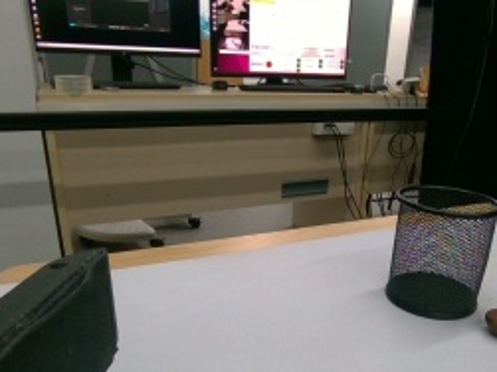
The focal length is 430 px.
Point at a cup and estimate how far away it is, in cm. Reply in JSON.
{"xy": [448, 216], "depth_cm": 33.5}
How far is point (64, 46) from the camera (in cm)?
154.1
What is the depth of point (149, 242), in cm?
201.2
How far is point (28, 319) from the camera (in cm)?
6.2
